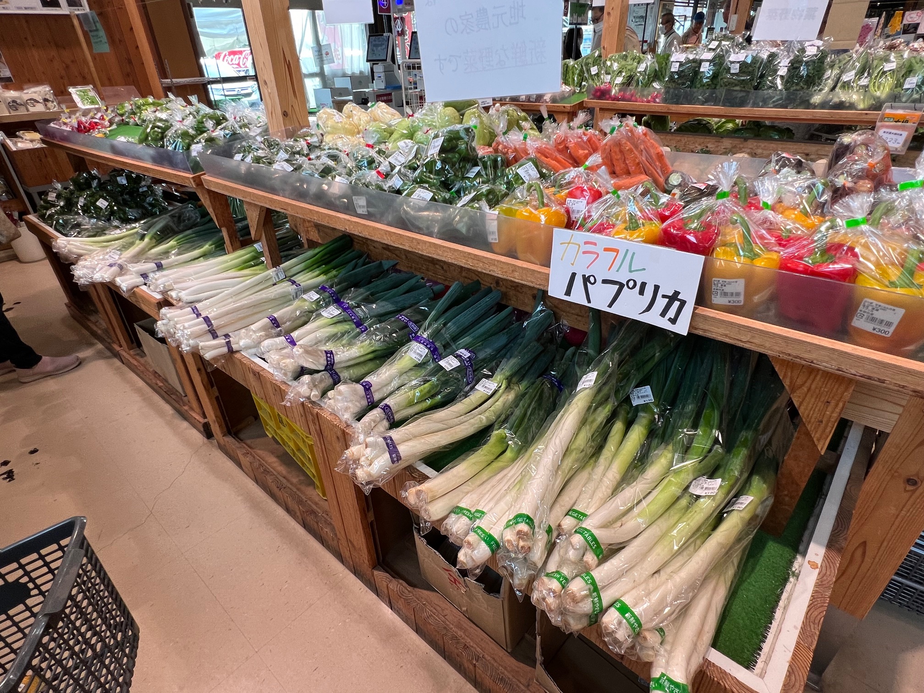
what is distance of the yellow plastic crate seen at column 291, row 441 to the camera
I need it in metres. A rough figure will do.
1.60 metres
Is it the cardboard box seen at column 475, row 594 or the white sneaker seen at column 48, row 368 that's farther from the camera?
the white sneaker
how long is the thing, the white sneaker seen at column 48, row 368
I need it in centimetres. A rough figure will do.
26 centimetres
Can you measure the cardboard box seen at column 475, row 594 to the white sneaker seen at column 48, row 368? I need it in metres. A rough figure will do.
2.09 metres
